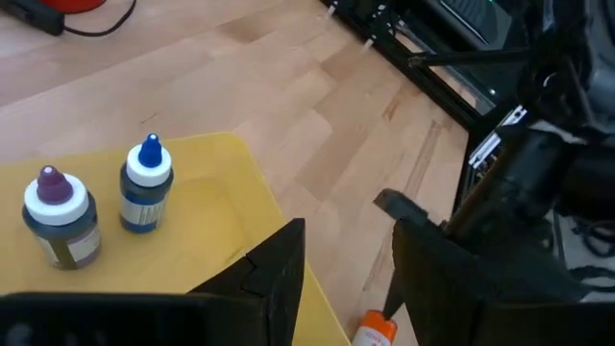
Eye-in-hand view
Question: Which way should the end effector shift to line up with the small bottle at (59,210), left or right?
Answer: Left

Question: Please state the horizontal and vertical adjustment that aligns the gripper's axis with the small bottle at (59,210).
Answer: Left 14.9 cm, then down 2.0 cm

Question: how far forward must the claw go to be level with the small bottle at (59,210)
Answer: 5.6 cm

